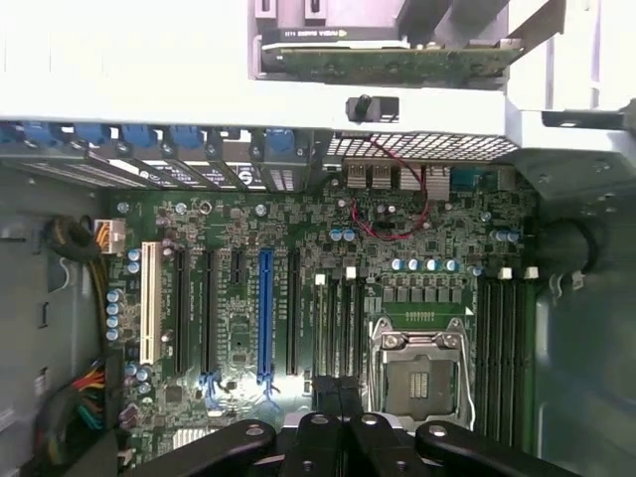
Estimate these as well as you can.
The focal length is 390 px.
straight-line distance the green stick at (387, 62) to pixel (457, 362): 22 cm
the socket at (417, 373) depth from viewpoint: 29 cm
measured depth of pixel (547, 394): 29 cm
